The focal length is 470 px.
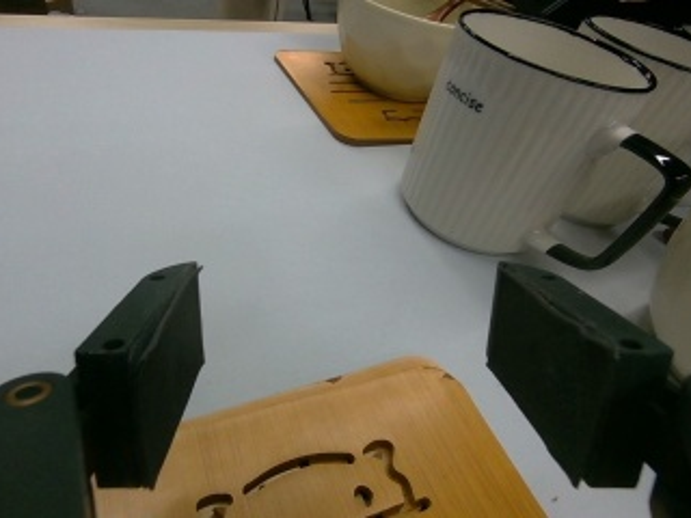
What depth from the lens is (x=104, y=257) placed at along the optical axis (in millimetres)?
191

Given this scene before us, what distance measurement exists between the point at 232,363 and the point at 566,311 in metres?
0.123

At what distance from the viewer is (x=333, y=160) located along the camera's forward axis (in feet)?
0.939

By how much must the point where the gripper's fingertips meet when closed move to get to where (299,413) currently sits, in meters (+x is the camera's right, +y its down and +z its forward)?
(-0.016, 0.043, 0.040)

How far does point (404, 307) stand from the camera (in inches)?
8.40

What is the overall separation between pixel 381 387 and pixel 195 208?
126 mm

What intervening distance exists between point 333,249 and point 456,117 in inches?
3.28

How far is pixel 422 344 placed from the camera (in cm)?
20.1

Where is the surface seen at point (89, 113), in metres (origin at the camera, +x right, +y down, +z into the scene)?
(-0.150, -0.086, 0.263)

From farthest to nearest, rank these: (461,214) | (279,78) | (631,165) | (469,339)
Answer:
(279,78), (631,165), (461,214), (469,339)

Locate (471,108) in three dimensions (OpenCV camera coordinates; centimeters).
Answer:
(5.5, -6.6, 21.0)

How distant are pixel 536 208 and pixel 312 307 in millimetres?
117

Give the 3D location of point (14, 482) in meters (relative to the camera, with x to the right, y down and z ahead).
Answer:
(-0.035, 0.024, 0.047)

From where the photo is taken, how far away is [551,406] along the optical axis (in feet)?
0.284

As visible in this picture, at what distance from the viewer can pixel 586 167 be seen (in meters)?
0.215

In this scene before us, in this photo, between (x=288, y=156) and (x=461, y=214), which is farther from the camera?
(x=288, y=156)

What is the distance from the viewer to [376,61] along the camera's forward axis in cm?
33.1

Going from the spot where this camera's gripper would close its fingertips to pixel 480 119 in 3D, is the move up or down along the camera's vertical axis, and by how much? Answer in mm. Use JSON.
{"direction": "up", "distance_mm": 68}

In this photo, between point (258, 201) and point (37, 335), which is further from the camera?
point (258, 201)

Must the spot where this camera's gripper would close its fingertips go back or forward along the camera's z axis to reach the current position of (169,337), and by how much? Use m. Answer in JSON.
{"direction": "back", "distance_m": 0.036}

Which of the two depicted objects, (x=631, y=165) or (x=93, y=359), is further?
(x=631, y=165)

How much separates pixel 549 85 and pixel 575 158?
3.8cm

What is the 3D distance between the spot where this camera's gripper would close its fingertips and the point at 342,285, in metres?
0.099

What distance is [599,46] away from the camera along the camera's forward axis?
0.241 metres

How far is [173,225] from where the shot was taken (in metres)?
0.214

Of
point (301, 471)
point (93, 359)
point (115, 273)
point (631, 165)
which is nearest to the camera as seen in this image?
point (93, 359)

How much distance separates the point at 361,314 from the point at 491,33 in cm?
16.1
